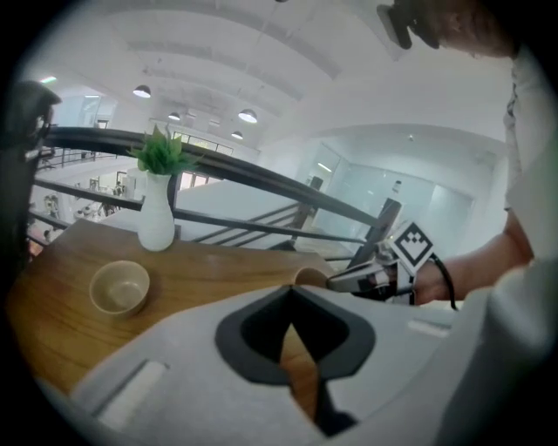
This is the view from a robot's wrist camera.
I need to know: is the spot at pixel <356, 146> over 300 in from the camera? no
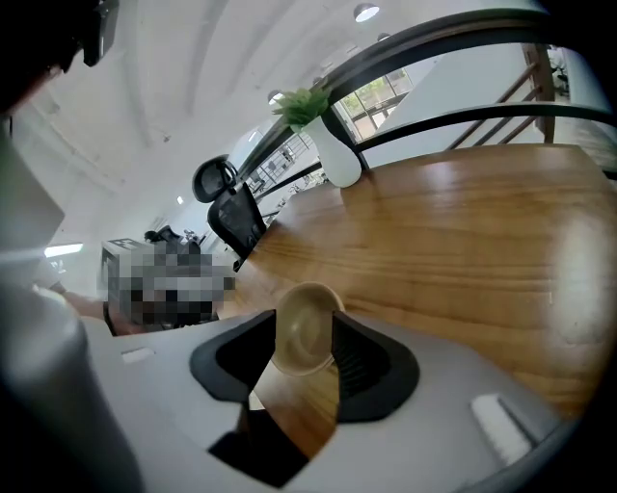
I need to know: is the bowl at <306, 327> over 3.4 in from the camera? yes
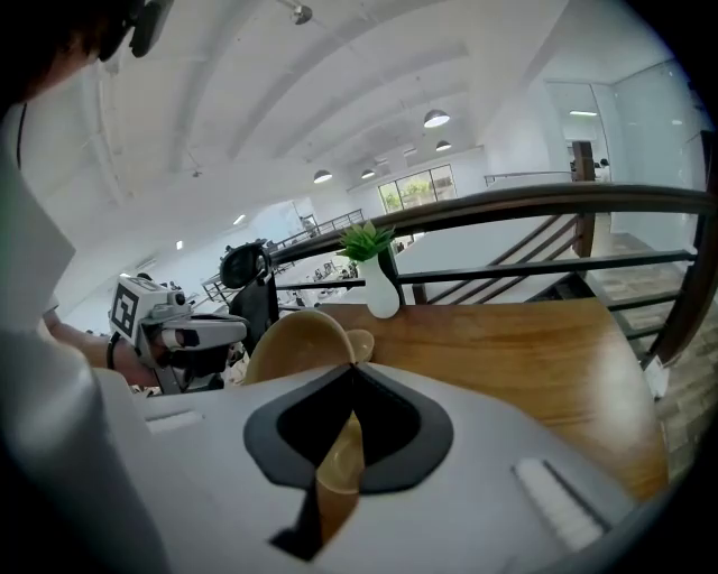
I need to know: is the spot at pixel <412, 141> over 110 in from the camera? yes
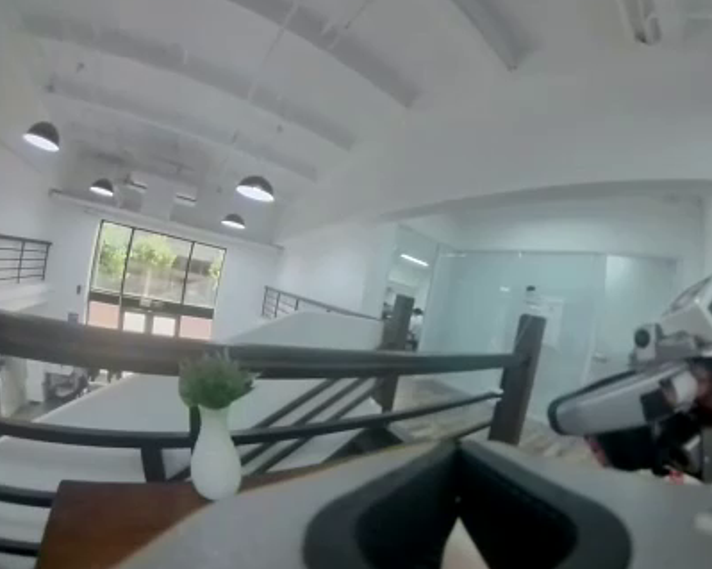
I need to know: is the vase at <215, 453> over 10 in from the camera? yes
